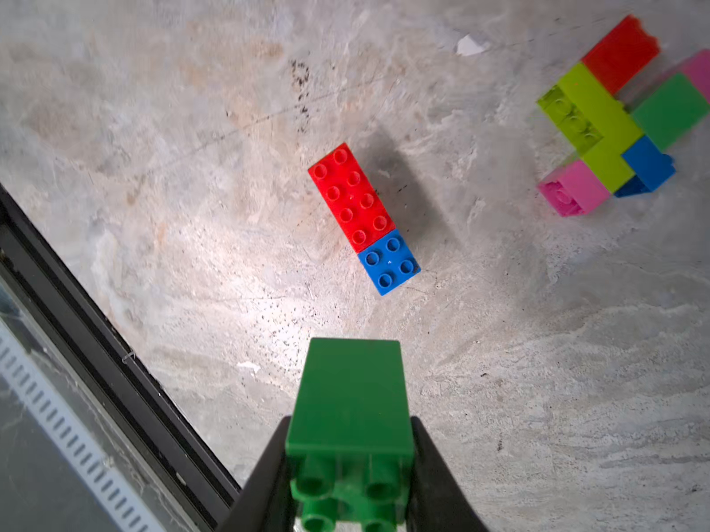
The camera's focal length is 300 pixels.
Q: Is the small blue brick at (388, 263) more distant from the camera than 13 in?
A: no
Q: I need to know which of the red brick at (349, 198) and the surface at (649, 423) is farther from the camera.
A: the surface at (649, 423)
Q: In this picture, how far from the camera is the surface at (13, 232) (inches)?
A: 11.2 in
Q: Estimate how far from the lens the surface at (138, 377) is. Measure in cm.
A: 28.6 cm
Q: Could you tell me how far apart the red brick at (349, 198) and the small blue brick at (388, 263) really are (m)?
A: 0.049 m
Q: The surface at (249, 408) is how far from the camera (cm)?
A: 28.0 cm
